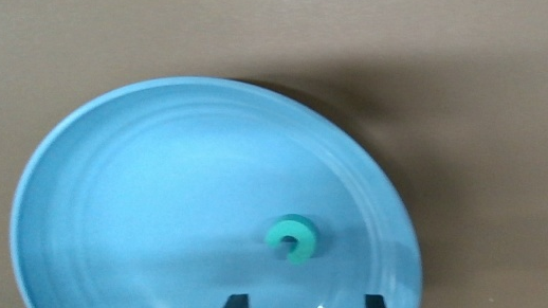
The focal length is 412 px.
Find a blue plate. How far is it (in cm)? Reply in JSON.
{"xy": [117, 221], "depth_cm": 21.0}
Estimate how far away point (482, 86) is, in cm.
18.6
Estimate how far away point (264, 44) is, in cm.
18.5
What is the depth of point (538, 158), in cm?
19.5
